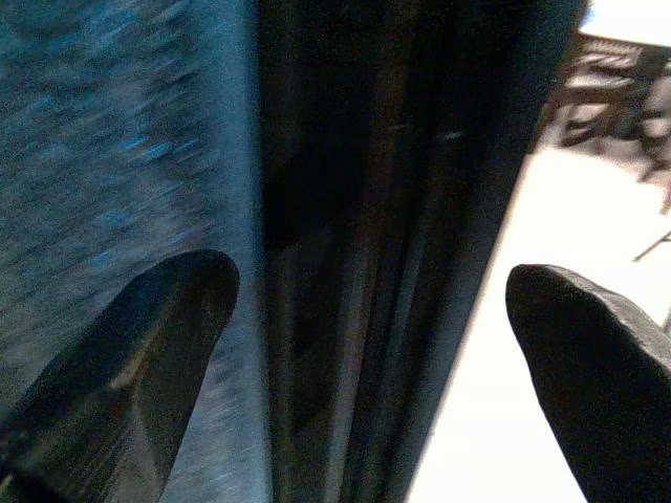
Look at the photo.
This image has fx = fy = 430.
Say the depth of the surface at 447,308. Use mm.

124 mm from the camera.

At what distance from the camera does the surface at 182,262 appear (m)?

The surface at 182,262 sits about 0.081 m away.

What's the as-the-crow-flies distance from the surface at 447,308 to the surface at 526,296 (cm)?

That's roughly 2.8 cm.

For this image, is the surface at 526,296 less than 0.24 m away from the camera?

yep

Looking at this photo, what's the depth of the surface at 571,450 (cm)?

Depth: 8.0 cm.

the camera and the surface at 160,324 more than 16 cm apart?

nope

